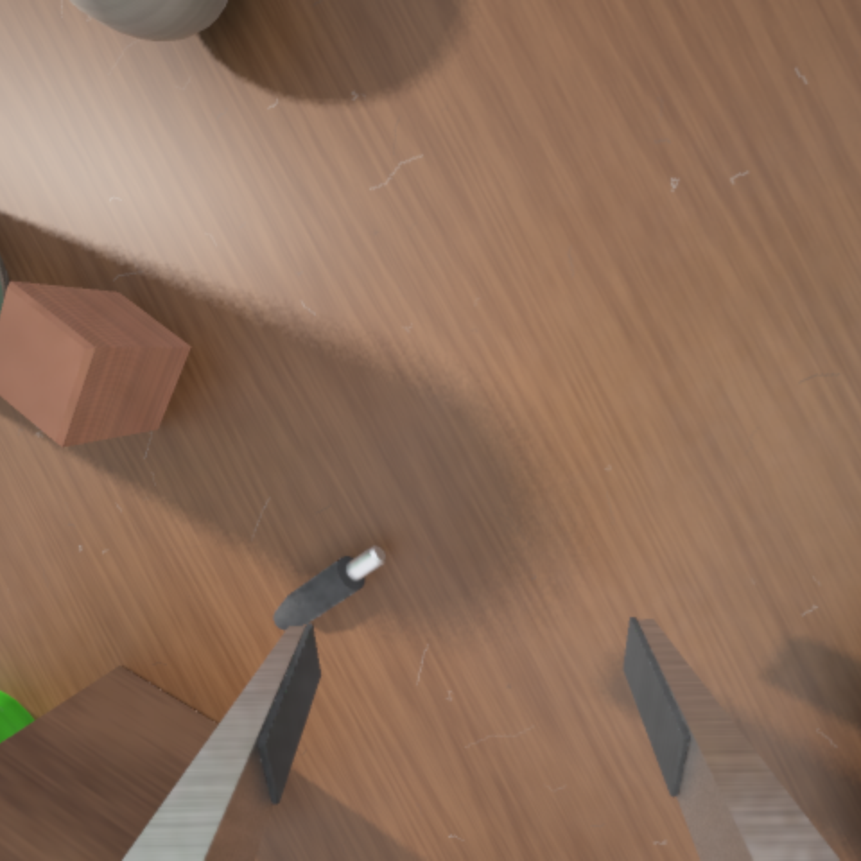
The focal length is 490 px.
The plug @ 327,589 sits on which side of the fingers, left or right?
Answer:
Left.
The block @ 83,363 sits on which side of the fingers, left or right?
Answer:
Left.
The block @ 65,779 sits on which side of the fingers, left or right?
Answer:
Left.
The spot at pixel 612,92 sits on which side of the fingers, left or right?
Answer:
Right.
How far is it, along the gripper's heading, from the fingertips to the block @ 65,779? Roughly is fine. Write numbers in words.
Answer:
Two centimetres.
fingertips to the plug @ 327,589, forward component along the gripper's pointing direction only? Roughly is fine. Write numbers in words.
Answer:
Three centimetres.
